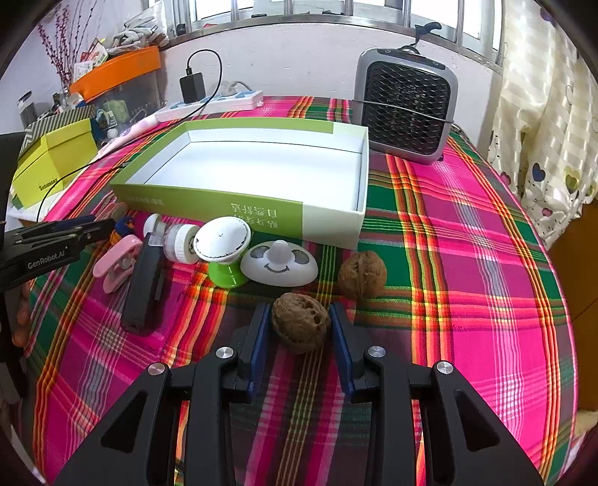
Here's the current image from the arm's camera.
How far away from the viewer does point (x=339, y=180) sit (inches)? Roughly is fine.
8 in
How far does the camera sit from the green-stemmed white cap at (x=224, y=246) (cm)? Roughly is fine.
12 cm
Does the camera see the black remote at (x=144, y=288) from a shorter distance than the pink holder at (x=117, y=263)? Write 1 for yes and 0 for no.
1
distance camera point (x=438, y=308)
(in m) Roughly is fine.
0.13 m
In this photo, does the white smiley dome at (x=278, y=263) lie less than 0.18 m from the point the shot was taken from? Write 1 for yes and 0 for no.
1
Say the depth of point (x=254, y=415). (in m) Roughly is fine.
0.09 m
